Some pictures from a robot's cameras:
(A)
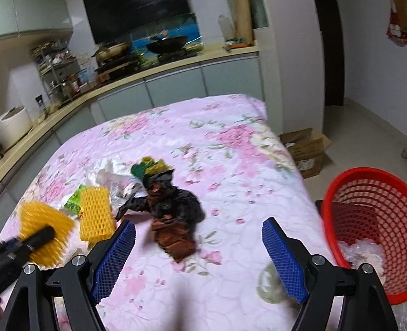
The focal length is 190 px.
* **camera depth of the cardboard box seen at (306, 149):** 100.3 cm
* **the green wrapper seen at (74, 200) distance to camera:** 23.8 cm
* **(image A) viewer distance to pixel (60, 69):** 109.3 cm
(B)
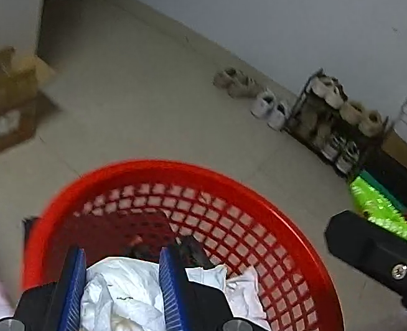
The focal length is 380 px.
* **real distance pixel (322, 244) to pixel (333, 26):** 99.6 cm
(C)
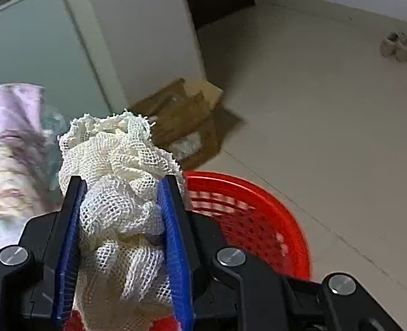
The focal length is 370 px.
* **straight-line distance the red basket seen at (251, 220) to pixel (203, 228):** 23.0 cm
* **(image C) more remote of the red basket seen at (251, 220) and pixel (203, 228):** the red basket seen at (251, 220)
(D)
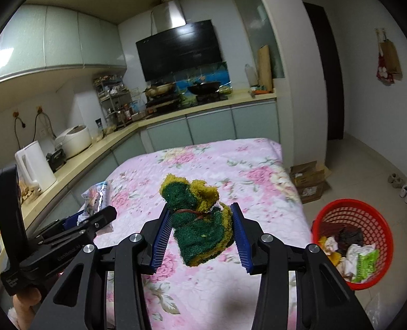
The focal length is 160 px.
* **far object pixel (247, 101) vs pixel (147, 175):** pixel (247, 101)
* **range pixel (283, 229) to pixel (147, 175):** 45.2 cm
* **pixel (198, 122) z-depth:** 127.2 cm
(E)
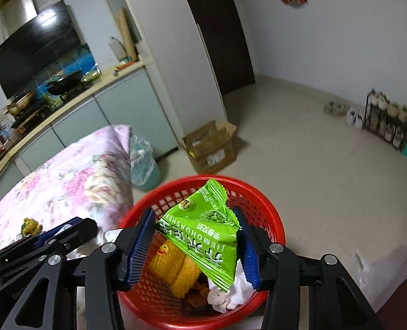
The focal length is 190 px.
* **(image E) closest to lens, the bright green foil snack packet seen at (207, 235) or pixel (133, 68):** the bright green foil snack packet seen at (207, 235)
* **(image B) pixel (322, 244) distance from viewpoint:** 131.8 cm
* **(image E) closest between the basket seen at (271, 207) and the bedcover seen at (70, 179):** the basket
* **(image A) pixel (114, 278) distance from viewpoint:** 7.6 cm
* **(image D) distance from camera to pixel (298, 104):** 88.7 cm
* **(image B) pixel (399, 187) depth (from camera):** 153.6 cm
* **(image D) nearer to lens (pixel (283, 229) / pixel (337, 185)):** pixel (283, 229)
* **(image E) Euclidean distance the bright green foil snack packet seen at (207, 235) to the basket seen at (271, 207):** 14.0 cm
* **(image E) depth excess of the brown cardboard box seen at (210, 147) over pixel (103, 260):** 106.6 cm
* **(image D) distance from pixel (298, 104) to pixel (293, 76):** 18.7 cm
